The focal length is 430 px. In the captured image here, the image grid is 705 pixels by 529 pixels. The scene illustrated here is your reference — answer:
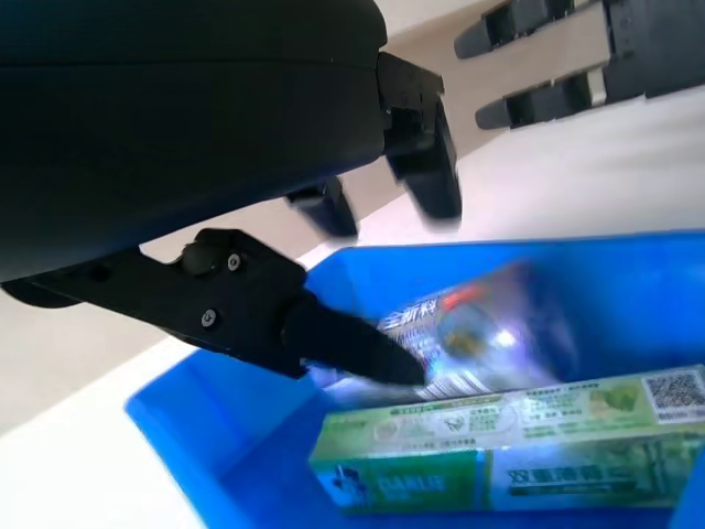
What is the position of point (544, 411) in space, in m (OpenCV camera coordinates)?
(0.064, 0.050, 0.141)

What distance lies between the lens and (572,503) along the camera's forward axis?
140mm

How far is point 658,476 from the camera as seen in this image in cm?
12.6

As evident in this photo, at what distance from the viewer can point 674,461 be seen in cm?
12.2

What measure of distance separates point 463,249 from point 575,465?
0.103 m

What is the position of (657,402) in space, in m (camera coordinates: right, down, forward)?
(0.091, 0.043, 0.128)

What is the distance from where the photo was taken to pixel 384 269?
0.250 m

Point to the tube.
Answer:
(468,342)

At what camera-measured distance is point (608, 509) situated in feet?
0.447

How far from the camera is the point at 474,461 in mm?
142

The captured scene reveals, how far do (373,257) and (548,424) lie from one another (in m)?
0.135

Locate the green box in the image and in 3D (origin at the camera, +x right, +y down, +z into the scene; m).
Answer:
(518,456), at (0.053, 0.063, 0.137)

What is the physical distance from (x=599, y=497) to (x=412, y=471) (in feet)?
0.195

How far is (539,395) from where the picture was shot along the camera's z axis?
5.79 inches

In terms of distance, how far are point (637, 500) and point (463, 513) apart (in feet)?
0.183

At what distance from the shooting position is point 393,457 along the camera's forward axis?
151 mm
